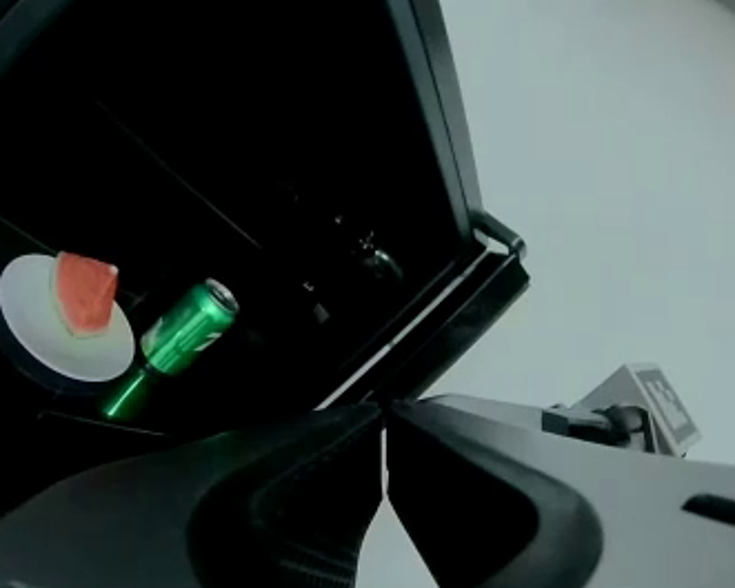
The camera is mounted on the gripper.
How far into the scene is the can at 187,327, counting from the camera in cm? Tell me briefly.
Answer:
It's roughly 36.5 centimetres from the lens.
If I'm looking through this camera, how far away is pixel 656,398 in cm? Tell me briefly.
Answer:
I'd say 18.2 centimetres.
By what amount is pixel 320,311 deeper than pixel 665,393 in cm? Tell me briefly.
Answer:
Close to 17.8 centimetres.
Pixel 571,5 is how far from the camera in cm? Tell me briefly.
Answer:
Roughly 73.0 centimetres.
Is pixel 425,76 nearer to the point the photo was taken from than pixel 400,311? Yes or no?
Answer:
Yes
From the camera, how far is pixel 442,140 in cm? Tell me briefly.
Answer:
Roughly 21.2 centimetres.
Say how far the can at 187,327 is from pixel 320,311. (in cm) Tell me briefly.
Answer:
Roughly 15.5 centimetres in a straight line.
